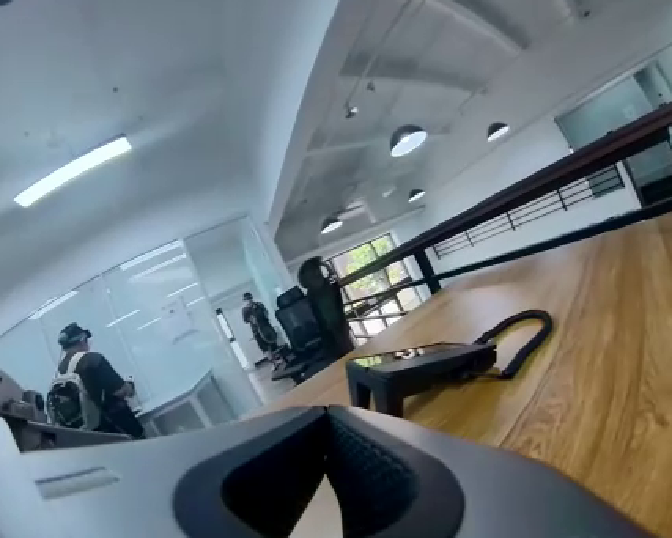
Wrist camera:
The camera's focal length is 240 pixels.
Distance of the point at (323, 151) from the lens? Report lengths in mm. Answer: 4349 mm
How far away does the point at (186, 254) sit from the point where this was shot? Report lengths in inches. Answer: 108.2 in
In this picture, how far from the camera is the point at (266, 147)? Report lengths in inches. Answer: 91.1 in
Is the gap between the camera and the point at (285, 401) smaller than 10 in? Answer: no
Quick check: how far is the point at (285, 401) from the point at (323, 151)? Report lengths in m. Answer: 4.585 m
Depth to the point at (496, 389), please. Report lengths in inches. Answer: 9.9 in
